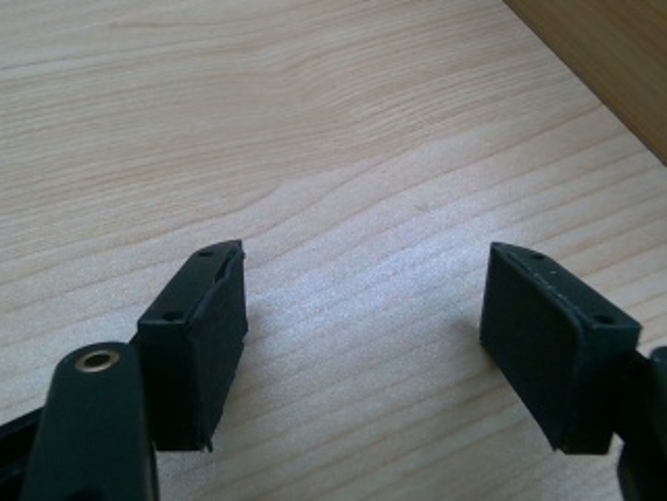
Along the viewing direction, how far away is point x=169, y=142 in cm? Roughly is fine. Estimated at 14 centimeters.
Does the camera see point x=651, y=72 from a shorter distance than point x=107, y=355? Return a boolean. false
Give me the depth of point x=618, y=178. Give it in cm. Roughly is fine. About 13 centimeters.
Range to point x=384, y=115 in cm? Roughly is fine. About 14 centimeters from the camera.
